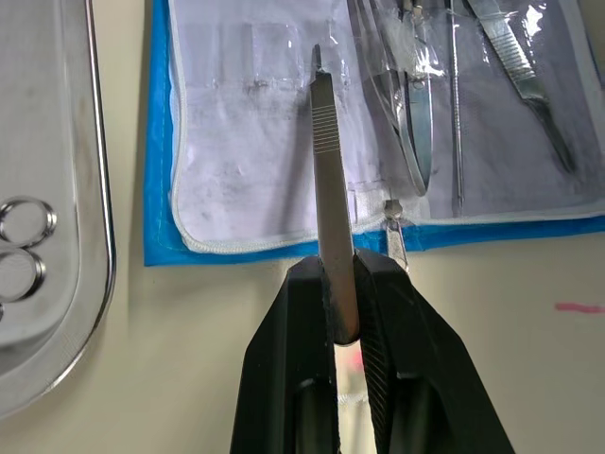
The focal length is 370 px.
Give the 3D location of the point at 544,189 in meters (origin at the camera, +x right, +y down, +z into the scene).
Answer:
(0.094, -0.013, 0.145)

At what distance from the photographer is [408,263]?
0.15 m

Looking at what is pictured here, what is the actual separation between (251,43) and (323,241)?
103 mm

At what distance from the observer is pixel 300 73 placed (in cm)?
15.1

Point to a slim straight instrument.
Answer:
[326, 161]

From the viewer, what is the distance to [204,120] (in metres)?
0.15

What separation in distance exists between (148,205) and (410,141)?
10.4 centimetres

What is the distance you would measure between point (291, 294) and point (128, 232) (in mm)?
102

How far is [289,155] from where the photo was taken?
14.4 cm

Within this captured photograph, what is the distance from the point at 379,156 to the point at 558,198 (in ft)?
0.23

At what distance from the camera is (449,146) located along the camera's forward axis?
0.15m

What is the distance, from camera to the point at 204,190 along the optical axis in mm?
144

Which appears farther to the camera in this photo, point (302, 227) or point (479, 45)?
point (479, 45)

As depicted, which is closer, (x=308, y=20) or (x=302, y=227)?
(x=302, y=227)

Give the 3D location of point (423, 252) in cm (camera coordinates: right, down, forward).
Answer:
(4.7, 1.1, 14.7)

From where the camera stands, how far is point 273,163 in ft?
0.48

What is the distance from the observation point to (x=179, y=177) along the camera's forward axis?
141mm

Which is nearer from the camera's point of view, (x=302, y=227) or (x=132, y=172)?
(x=302, y=227)
